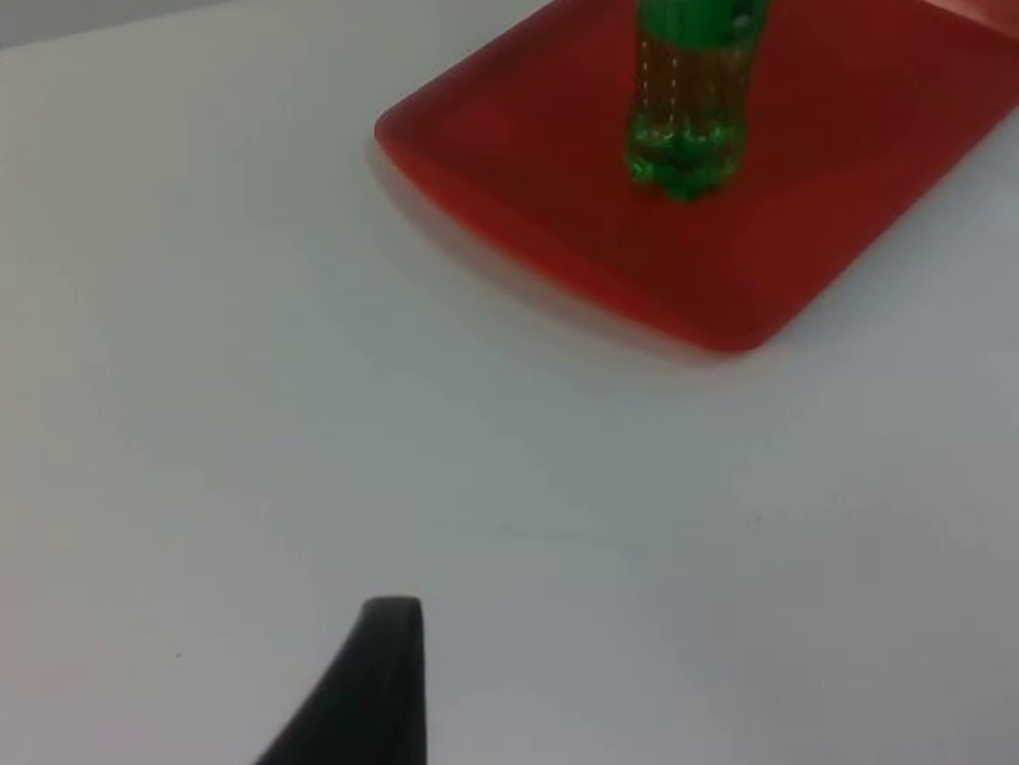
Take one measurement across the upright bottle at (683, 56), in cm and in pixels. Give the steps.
Real span ~ 5.6 cm
Endpoints: (636, 53), (754, 61)
Apparent span = sqrt((754 - 636)**2 + (61 - 53)**2) = 118 px
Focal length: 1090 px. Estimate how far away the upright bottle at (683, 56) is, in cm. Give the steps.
Distance from the camera = focal length * real span / apparent span = 1090 * 5.6 / 118 = 51.7 cm
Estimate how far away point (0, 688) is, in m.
0.424
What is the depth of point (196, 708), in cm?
41.5
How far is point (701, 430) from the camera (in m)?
0.487
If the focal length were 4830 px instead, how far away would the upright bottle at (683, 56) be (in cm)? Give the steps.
Distance from the camera = focal length * real span / apparent span = 4830 * 5.6 / 118 = 229.2 cm
